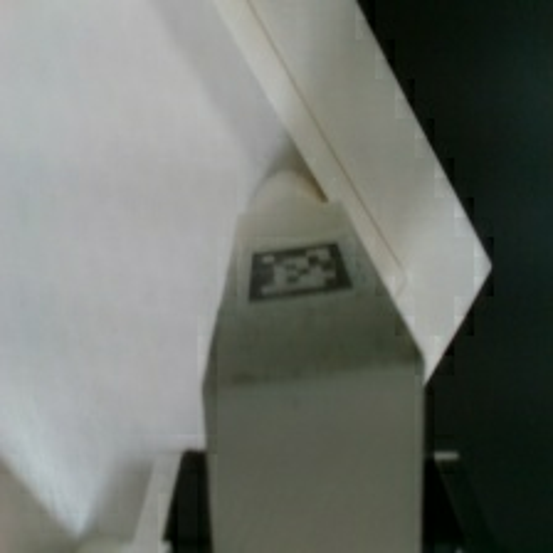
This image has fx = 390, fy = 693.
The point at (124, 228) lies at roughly 0.140 m from the camera.
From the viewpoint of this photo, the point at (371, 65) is 0.111 m away.
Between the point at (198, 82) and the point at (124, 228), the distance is 0.040 m.
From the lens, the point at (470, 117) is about 0.144 m away.
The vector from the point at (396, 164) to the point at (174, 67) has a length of 0.075 m.
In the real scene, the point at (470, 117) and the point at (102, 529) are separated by 0.172 m, point to point.
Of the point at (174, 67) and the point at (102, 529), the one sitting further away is the point at (102, 529).
